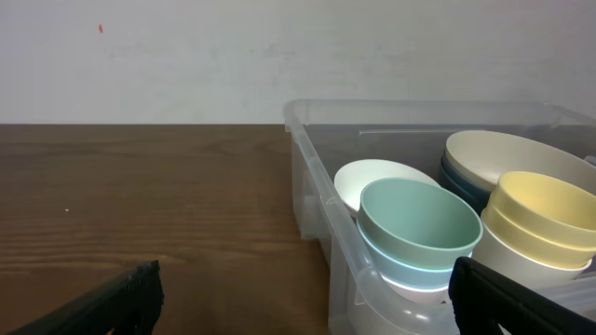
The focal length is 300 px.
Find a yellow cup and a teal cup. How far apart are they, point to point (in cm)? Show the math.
Yellow cup: pixel (545, 204), depth ≈ 25.3 cm
Teal cup: pixel (419, 222), depth ≈ 23.0 cm
Difference across the image ≈ 11.7 cm
Depth difference = 25.3 − 23.0 = 2.3 cm
Total distance = √(difference across the image² + depth difference²) = √(11.7² + 2.3²) = 11.9 cm
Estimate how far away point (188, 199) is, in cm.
39.4
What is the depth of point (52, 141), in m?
0.493
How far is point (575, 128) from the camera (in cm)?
37.9
